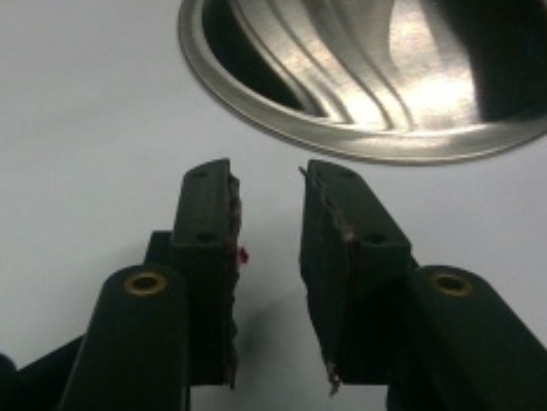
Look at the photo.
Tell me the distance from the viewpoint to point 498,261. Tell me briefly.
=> Approximately 13.3 cm.
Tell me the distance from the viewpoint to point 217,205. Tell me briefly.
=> Approximately 8.4 cm.
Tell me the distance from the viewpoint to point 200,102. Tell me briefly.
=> Approximately 16.4 cm.
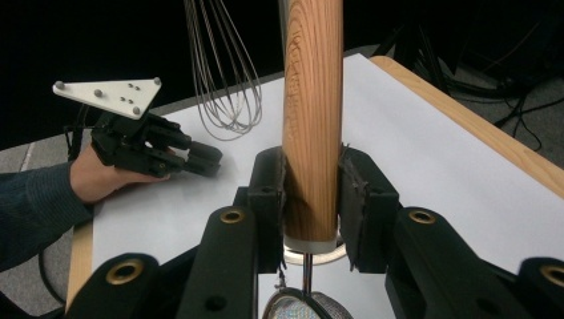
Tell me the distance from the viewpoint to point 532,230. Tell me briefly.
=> Approximately 29.2 cm.
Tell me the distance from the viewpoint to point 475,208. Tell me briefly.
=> Approximately 31.6 cm.
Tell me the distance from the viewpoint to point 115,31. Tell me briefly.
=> Approximately 104.1 cm.
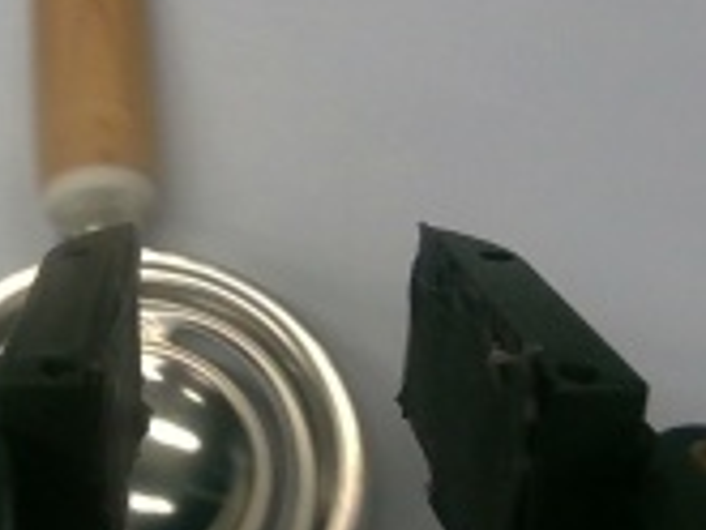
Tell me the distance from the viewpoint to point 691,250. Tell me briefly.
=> Approximately 18.1 cm.
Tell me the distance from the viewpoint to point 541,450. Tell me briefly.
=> Approximately 7.7 cm.
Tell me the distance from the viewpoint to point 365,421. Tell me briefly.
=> Approximately 15.8 cm.
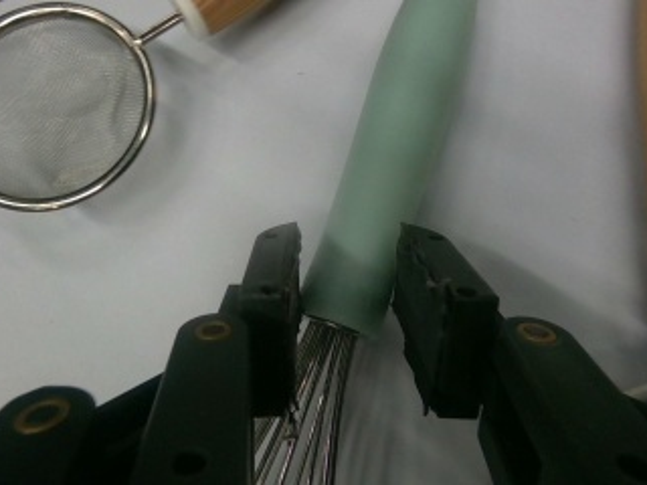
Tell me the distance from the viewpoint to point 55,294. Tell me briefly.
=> Approximately 14.7 cm.
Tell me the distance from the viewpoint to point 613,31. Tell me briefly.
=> Approximately 13.6 cm.
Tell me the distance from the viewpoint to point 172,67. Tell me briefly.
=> Approximately 16.1 cm.
